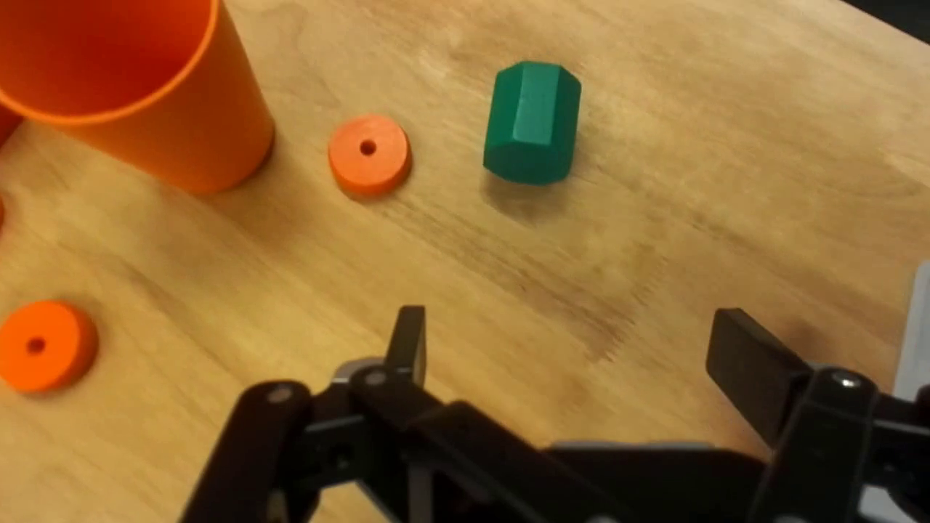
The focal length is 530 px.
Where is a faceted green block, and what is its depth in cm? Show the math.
Location: (538, 89)
Endpoints: (524, 183), (541, 62)
Size in pixels = √((541 - 524)² + (183 - 62)²) = 122 px
Physical size ≈ 5.0 cm
Distance from the camera = focal length · physical size / size in pixels = 530 · 5.0 / 122 = 21.7 cm
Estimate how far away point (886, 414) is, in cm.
11.1
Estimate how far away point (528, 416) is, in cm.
22.0
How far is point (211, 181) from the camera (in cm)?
22.8
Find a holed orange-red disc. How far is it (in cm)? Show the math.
Location: (369, 144)
Endpoints: (330, 165), (409, 145)
Size in pixels = √((409 - 330)² + (165 - 145)²) = 81 px
Physical size ≈ 3.6 cm
Distance from the camera = focal length · physical size / size in pixels = 530 · 3.6 / 81 = 23.6 cm
